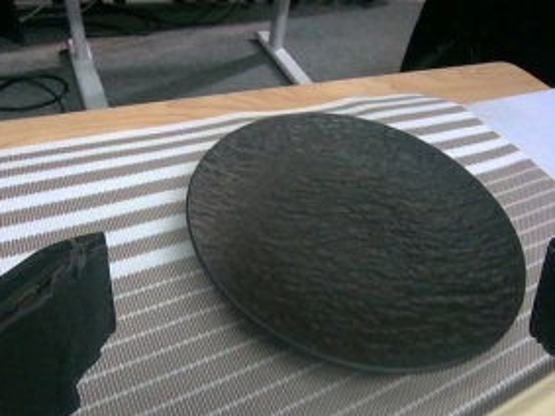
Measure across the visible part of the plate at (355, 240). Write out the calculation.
Physical size ≈ 20.1 cm
Edge pixels: (192, 176), (518, 307)
Size in pixels = √((518 − 192)² + (307 − 176)²) = 351 px
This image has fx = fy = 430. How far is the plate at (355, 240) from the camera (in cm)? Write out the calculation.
Distance = focal length × physical size / size in pixels = 430 × 20.1 / 351 = 24.6 cm
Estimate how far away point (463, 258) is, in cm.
26.6
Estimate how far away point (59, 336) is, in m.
0.07
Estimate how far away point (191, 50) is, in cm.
169.0
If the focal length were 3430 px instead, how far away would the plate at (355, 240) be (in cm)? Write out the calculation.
Distance = focal length × physical size / size in pixels = 3430 × 20.1 / 351 = 196.4 cm
